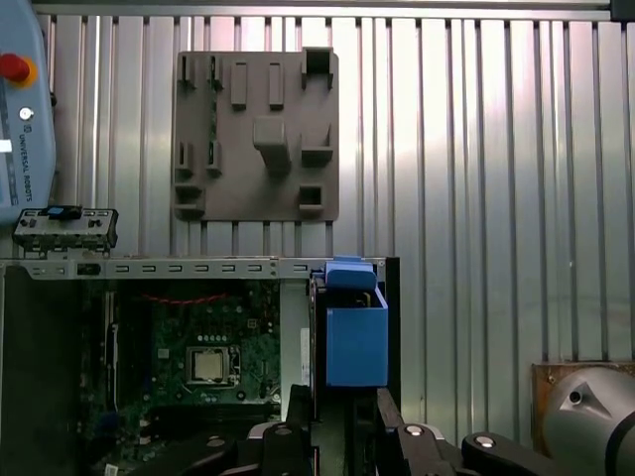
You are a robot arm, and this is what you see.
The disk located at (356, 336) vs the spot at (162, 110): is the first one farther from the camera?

nope

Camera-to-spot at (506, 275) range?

0.506 m

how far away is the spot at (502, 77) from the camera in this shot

0.518 m

